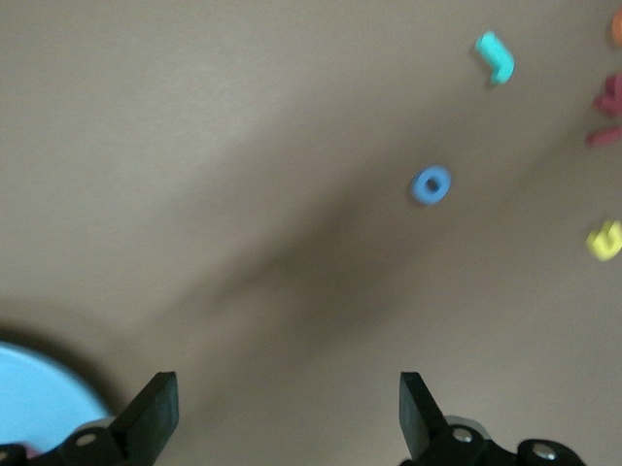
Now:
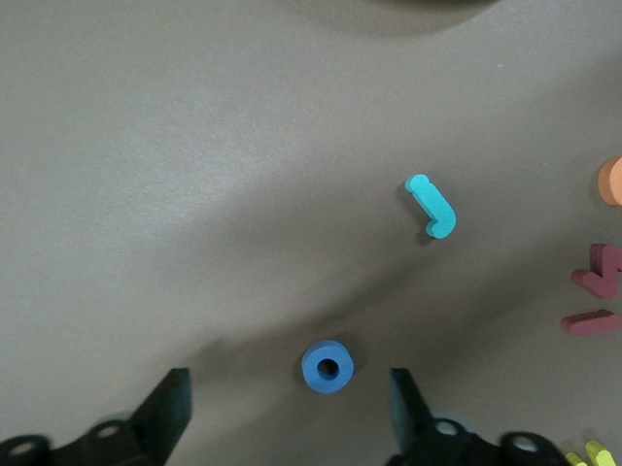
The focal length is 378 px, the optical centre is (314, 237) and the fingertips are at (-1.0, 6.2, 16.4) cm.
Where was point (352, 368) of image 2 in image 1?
[449, 182]
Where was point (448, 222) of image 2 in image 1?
[508, 68]
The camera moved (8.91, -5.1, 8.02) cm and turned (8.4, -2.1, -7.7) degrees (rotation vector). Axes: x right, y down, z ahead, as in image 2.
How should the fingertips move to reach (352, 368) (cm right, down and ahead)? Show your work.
In image 1: (449, 182)
Lens distortion: small
Corrected for the turn = (449, 182) rotated by (-8.4, 2.1, 7.7) degrees = (466, 257)
Disparity in x = 466 - 352 = 114 px
Pixels from centre = 466 - 314 = 152 px
Depth = (focal length * move right - pixels from centre * move ahead) / disparity = (378 * 8.91 - 152 * 8.02) / 114 = (3367.98 - 1219.04) / 114 = 2148.94 / 114 = 18.9 cm
Right of the camera = (x - centre x) * depth / focal length = (352 - 314) * 18.9 / 378 = 1.9 cm
Down from the camera = (y - centre y) * depth / focal length = (368 - 237) * 18.9 / 378 = 6.5 cm
From the fingertips = (right, down, depth) - fingertips = (1.9, 6.5, 18.9) - (-1.0, 6.2, 16.4) = (2.9, 0.3, 2.5) cm
Would closing now pinch that exact spot? no
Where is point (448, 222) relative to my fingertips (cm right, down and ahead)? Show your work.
In image 1: (508, 68)
Lens distortion: small
Corrected for the turn = (508, 68) rotated by (-8.4, 2.1, 7.7) degrees = (533, 155)
Disparity in x = 533 - 448 = 85 px
Pixels from centre = 533 - 314 = 219 px
Depth = (focal length * move right - pixels from centre * move ahead) / disparity = (378 * 8.91 - 219 * 8.02) / 85 = (3367.98 - 1756.38) / 85 = 1611.6 / 85 = 19.0 cm
Right of the camera = (x - centre x) * depth / focal length = (448 - 314) * 19.0 / 378 = 6.7 cm
Down from the camera = (y - centre y) * depth / focal length = (222 - 237) * 19.0 / 378 = -0.8 cm
From the fingertips = (right, down, depth) - fingertips = (6.7, -0.8, 19.0) - (-1.0, 6.2, 16.4) = (7.7, -7.0, 2.6) cm
Would closing now pinch that exact spot? no
